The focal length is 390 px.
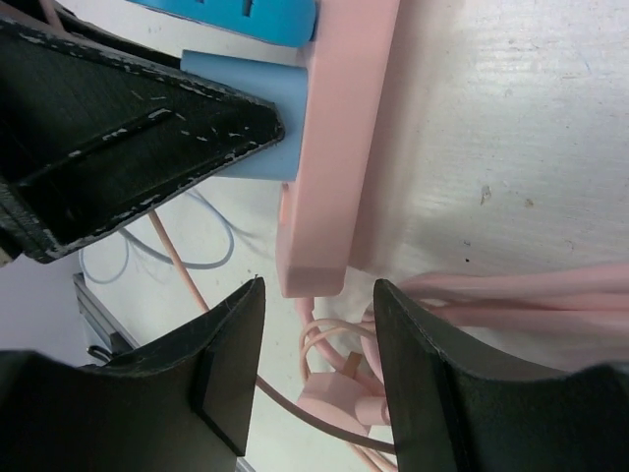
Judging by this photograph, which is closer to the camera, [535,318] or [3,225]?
[3,225]

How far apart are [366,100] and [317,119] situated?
0.018 metres

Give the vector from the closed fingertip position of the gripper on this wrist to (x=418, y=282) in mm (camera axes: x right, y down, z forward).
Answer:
(43, 0, 19)

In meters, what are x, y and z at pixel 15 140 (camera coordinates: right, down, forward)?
(-0.088, -0.029, 0.109)

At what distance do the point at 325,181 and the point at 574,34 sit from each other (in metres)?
0.088

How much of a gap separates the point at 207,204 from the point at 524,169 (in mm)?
221

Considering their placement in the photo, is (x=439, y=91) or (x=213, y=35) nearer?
(x=439, y=91)

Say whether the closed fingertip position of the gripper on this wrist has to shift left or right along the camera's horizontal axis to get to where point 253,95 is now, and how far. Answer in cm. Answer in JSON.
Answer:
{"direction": "left", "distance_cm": 2.1}

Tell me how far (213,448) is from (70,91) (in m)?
0.103

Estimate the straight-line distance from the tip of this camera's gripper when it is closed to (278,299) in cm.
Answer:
10.5

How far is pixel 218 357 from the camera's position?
0.283 feet

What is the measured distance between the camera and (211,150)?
12.6 centimetres

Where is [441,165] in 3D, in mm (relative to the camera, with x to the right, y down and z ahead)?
(47, -30, 151)

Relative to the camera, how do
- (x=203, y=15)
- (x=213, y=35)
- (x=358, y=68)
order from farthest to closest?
(x=213, y=35) → (x=358, y=68) → (x=203, y=15)

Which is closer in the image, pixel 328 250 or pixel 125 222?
pixel 125 222

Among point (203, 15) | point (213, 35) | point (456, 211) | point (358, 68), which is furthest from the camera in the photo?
point (213, 35)

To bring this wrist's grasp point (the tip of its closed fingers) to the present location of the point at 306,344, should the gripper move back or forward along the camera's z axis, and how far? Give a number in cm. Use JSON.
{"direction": "forward", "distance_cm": 6.6}

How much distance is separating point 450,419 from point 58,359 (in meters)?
0.810

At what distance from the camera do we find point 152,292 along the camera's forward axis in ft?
1.372

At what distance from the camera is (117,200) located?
0.407ft

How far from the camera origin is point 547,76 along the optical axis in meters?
0.119

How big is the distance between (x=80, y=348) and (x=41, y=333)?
0.073 m

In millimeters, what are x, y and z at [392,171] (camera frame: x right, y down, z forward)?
(30, -30, 167)

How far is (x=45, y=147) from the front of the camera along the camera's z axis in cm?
11.2

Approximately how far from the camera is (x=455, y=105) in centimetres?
14.2

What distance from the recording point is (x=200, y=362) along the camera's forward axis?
0.077 meters

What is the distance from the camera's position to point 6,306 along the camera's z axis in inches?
23.82
